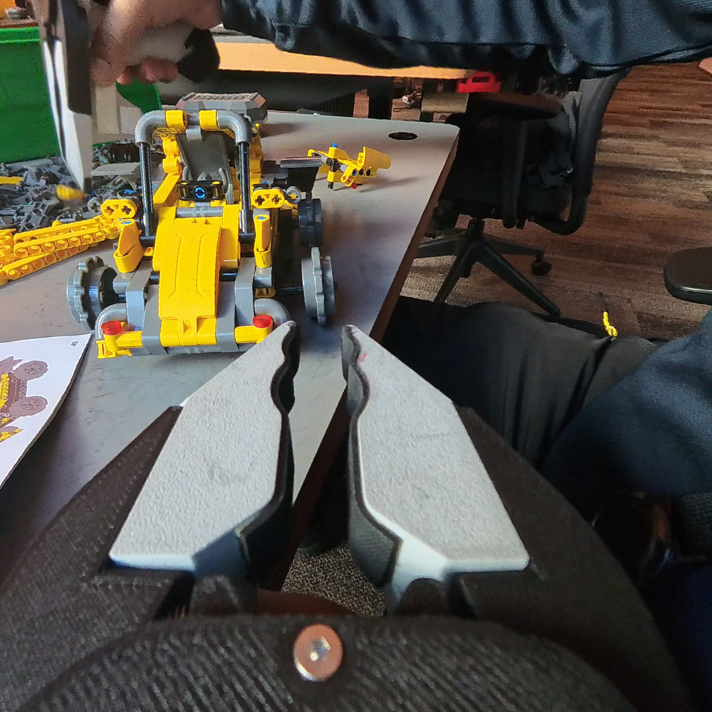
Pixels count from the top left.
the table at (368, 218) camera distance = 13.1 inches
the surface at (691, 87) farther than the yellow brick vehicle at (199, 244) by = 159.7 inches
distance the table at (368, 218) to the yellow brick vehicle at (199, 244) = 7.0 inches
the surface at (97, 431) depth estimate = 6.4 inches
the surface at (241, 15) depth value = 12.3 inches
farther-by the surface at (563, 338) vs the surface at (284, 499) = 10.5 inches
